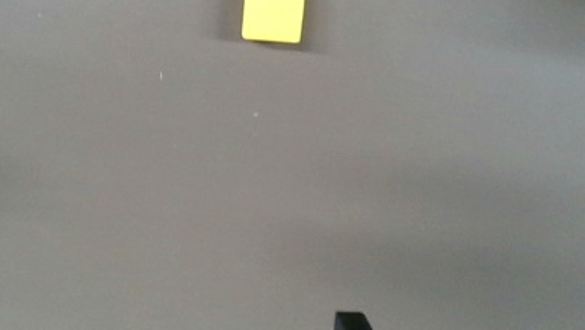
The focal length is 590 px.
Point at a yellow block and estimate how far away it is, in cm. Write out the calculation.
Position in the image: (271, 3)
Edge pixels: (243, 9), (303, 13)
Span in the image = √((303 - 243)² + (13 - 9)²) = 60 px
Actual span ≈ 5.1 cm
Distance = focal length × actual span / span in the image = 590 × 5.1 / 60 = 50.1 cm
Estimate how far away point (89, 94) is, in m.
0.574
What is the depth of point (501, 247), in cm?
56.4
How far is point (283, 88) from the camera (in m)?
0.556
